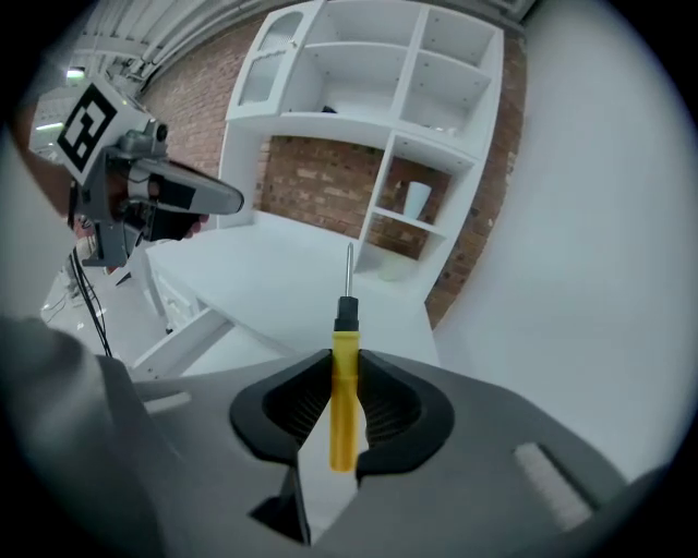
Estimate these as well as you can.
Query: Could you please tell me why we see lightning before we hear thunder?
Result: Light travels much faster than sound, so the flash reaches us first.
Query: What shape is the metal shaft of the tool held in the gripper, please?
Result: Long, thin and straight
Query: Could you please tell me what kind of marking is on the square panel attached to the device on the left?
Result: A black and white square marker pattern
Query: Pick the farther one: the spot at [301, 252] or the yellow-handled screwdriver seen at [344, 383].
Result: spot at [301, 252]
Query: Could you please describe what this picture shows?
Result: A gripper holds a yellow-handled screwdriver in front of a white desk with shelves against a brick wall, while another handheld device is visible on the left.
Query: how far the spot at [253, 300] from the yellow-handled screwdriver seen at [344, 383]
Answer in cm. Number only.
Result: 36.1
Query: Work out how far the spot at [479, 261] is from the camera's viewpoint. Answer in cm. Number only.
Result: 74.8
